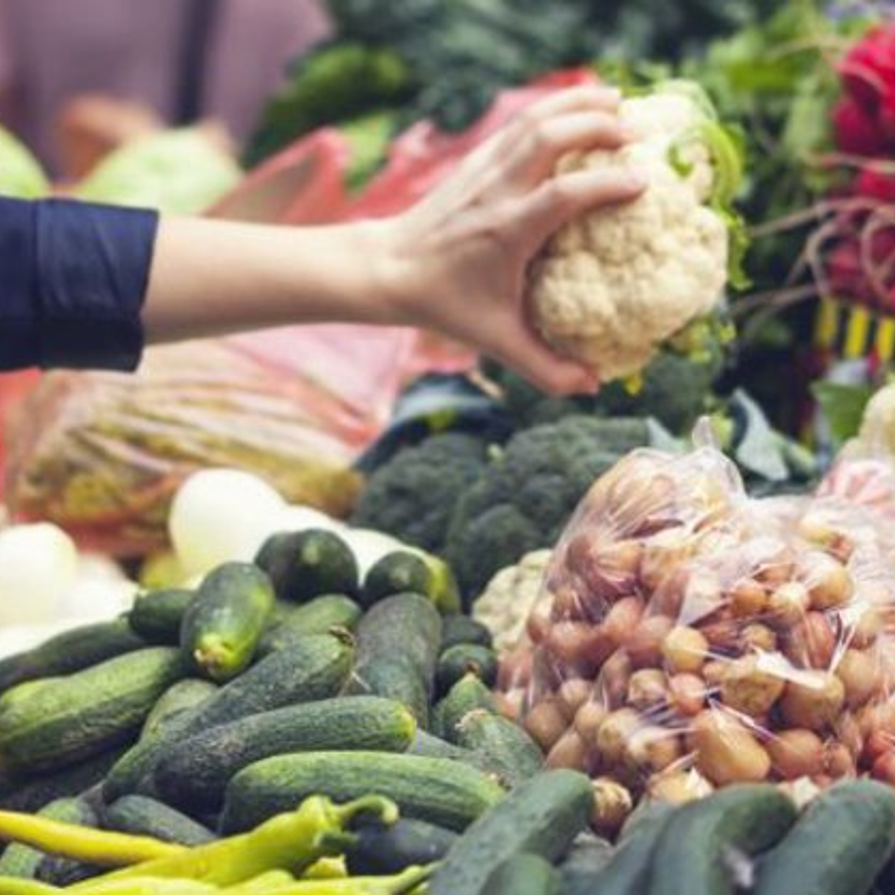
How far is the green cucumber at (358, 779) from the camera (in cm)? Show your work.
Edges: (223, 793), (505, 789)
Real size ≈ 28.0 cm
Apparent size = √((505 - 223)² + (793 - 789)²) = 282 px
Focal length ≈ 2380 px
Depth = focal length · real size / apparent size = 2380 · 28.0 / 282 = 236.3 cm
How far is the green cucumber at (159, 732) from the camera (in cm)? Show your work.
Edges: (206, 680), (105, 801)
Real size ≈ 17.7 cm
Apparent size = √((206 - 105)² + (801 - 680)²) = 158 px
Depth = focal length · real size / apparent size = 2380 · 17.7 / 158 = 266.6 cm
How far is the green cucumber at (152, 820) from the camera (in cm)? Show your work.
Edges: (103, 808), (218, 839)
Real size ≈ 12.4 cm
Apparent size = √((218 - 103)² + (839 - 808)²) = 119 px
Depth = focal length · real size / apparent size = 2380 · 12.4 / 119 = 248.0 cm
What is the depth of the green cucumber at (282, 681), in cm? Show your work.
Edges: (196, 710), (352, 670)
Real size ≈ 18.0 cm
Apparent size = √((352 - 196)² + (710 - 670)²) = 161 px
Depth = focal length · real size / apparent size = 2380 · 18.0 / 161 = 266.1 cm
